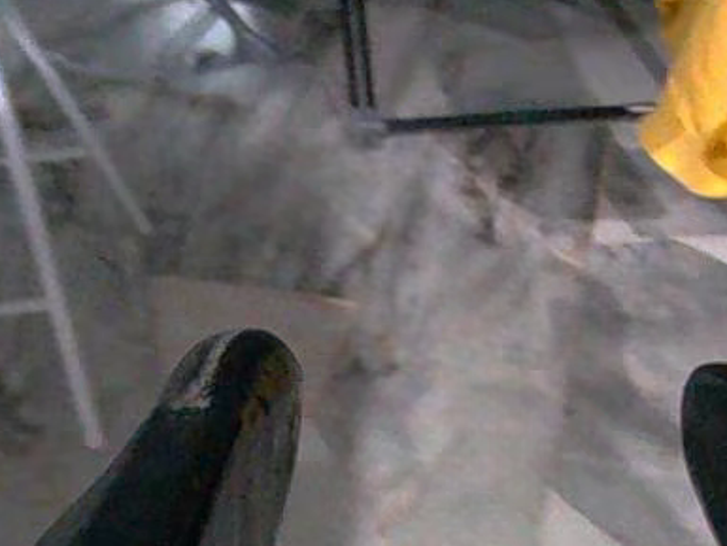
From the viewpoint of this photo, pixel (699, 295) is 0.96 m away.
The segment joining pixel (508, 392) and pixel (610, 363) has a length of 0.13 m.
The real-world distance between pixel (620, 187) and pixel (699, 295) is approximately 0.24 m.
